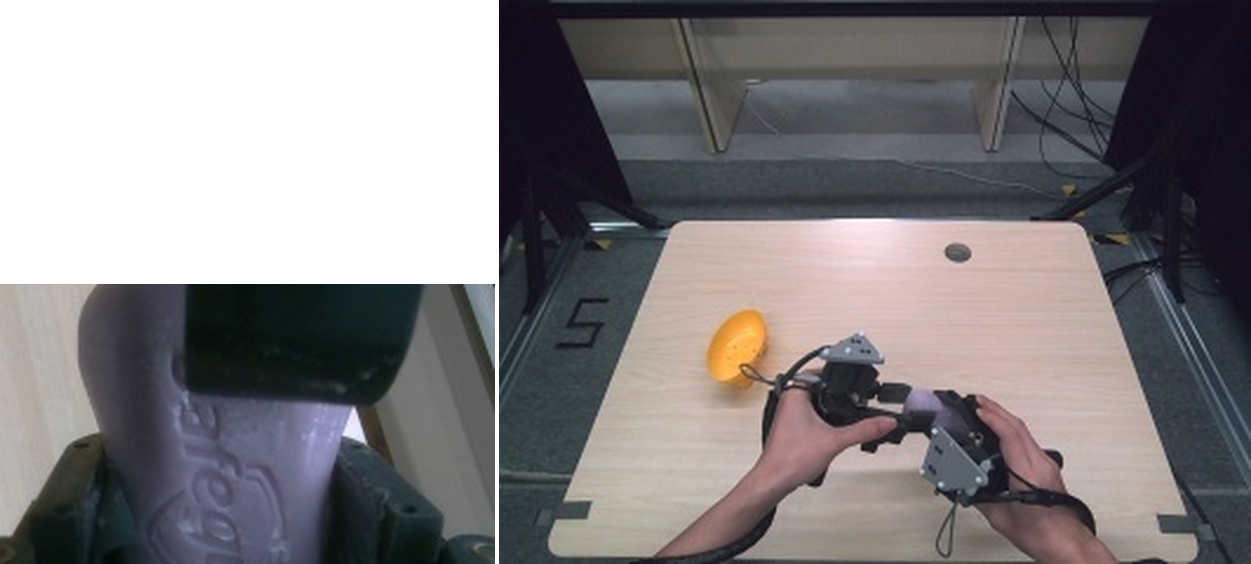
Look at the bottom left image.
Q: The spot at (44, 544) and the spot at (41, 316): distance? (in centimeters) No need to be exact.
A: Approximately 19cm.
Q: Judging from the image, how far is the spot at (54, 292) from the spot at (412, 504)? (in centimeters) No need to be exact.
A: Looks like 22cm.
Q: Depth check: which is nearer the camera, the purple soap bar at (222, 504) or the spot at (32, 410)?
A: That would be the purple soap bar at (222, 504).
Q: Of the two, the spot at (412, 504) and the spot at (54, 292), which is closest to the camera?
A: Looks like the spot at (412, 504).
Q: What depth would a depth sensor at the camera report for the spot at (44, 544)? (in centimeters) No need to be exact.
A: Roughly 6cm.
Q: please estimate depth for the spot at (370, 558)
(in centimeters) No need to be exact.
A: Roughly 7cm.
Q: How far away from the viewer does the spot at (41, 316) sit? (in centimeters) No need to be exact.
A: It's roughly 23cm from the lens.
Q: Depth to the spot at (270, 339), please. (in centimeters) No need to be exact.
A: About 4cm.
